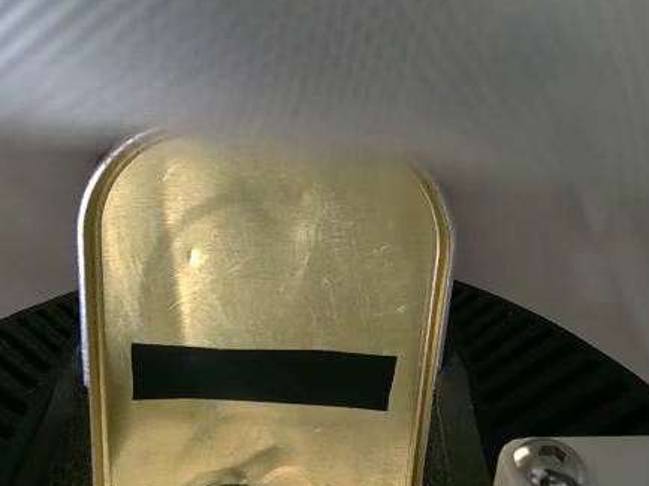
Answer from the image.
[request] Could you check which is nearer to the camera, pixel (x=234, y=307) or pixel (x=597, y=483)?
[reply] Pixel (x=597, y=483).
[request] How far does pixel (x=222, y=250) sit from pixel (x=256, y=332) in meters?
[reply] 0.014 m.
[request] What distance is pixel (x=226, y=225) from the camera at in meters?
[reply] 0.091 m.
